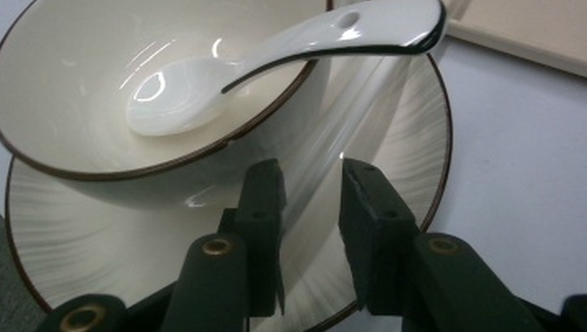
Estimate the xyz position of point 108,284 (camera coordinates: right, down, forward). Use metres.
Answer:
(-0.072, 0.046, 0.136)

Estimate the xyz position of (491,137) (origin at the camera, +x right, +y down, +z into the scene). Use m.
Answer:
(0.087, -0.012, 0.162)

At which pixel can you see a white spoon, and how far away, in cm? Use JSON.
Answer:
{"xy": [199, 93], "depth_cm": 15.0}

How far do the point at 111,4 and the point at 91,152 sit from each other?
0.06 m

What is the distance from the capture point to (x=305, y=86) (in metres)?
0.10

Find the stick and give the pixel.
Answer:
(372, 85)

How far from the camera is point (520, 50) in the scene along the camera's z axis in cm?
17.4

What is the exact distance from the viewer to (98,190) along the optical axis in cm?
9.4

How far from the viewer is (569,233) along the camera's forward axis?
139 millimetres

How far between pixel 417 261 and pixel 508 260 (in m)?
0.09

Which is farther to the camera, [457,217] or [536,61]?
[536,61]

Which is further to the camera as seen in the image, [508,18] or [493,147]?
[508,18]

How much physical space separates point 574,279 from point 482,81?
9.4cm

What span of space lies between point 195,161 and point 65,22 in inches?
3.83

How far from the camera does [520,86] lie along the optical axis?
0.568 ft

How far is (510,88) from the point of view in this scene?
0.569 feet

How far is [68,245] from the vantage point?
0.14m

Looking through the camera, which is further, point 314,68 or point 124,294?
point 124,294

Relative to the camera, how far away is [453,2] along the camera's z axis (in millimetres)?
202
